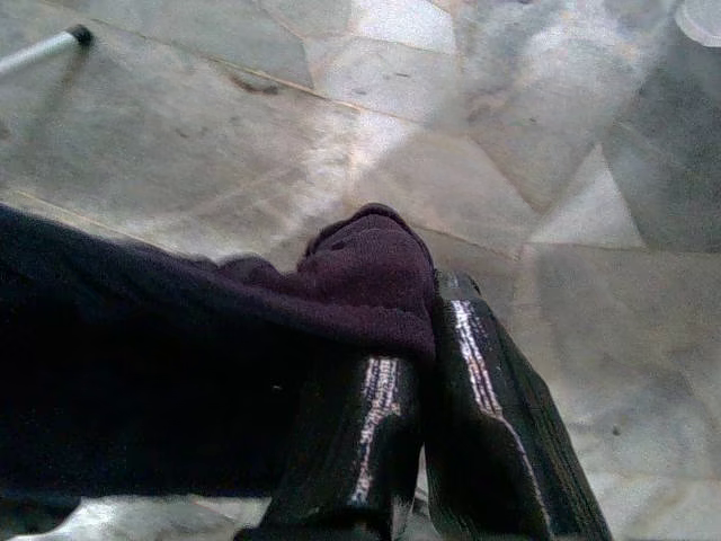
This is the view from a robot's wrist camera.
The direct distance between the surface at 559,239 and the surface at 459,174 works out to 193 millimeters.
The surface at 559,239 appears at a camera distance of 731 millimeters.
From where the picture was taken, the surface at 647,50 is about 769 millimeters away.
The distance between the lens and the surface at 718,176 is 763 millimeters.
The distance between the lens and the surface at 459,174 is 740 millimeters.
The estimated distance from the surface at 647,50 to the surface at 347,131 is 531 millimeters.
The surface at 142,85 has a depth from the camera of 774 millimeters.
